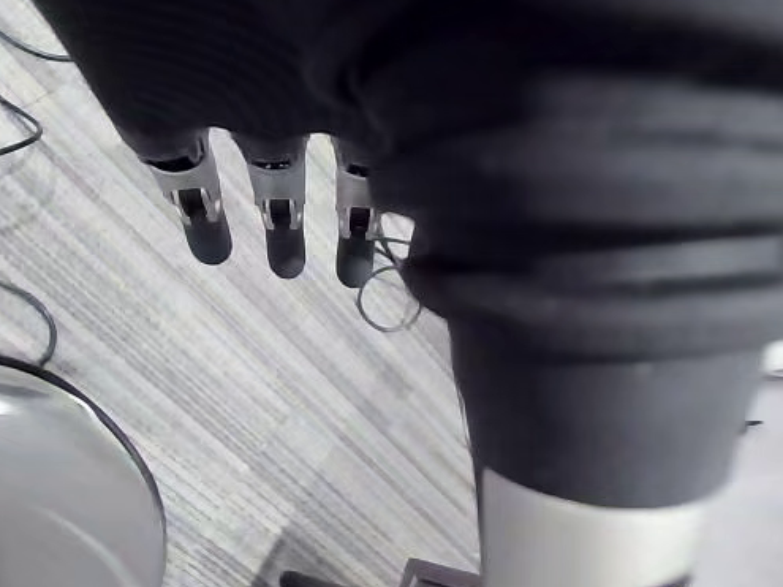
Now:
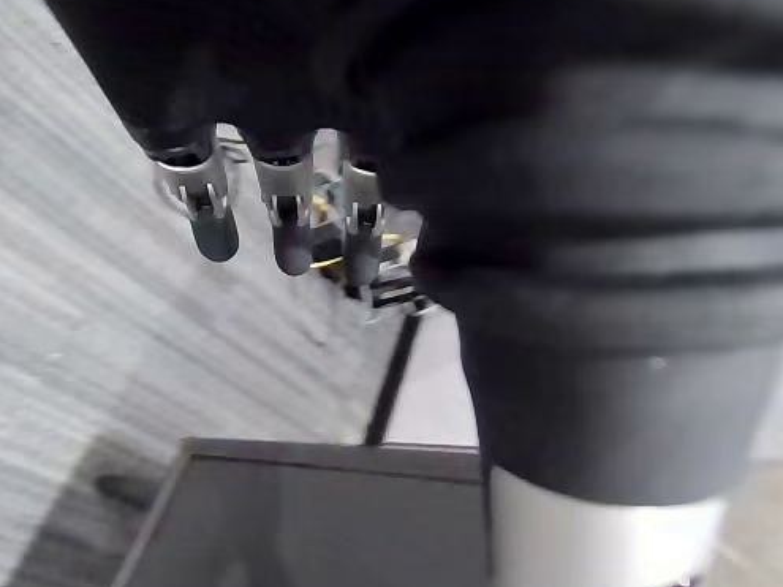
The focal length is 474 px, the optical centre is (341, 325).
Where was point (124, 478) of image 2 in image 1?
[302, 576]
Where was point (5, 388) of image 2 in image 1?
[224, 471]
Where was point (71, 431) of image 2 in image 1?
[268, 521]
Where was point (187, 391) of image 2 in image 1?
[361, 494]
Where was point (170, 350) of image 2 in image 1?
[351, 451]
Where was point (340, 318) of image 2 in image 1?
hidden
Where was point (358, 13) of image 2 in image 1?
on the gripper
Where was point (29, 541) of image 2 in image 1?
out of view
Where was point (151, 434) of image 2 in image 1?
[328, 534]
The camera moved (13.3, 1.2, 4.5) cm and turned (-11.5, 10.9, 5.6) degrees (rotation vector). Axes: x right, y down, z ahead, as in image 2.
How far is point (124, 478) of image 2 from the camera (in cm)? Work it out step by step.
In image 1: (302, 576)
Lens distortion: small
Corrected for the turn = (302, 576) rotated by (11.5, -10.9, -5.6) degrees = (235, 476)
Shift in x = 235 − 124 = 111 px
Pixels from centre = 235 − 341 = -106 px
Depth = (focal length × move right − pixels from centre × move ahead) / shift = (474 × 13.3 − (-106) × 4.5) / 111 = (6304.2 − (-477)) / 111 = 6781.2 / 111 = 61.1 cm
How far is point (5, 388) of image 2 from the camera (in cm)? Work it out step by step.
In image 1: (224, 471)
Lens distortion: small
Corrected for the turn = (224, 471) rotated by (11.5, -10.9, -5.6) degrees = (141, 393)
Shift in x = 141 − 5 = 136 px
Pixels from centre = 141 − 341 = -200 px
Depth = (focal length × move right − pixels from centre × move ahead) / shift = (474 × 13.3 − (-200) × 4.5) / 136 = (6304.2 − (-900)) / 136 = 7204.2 / 136 = 53.0 cm
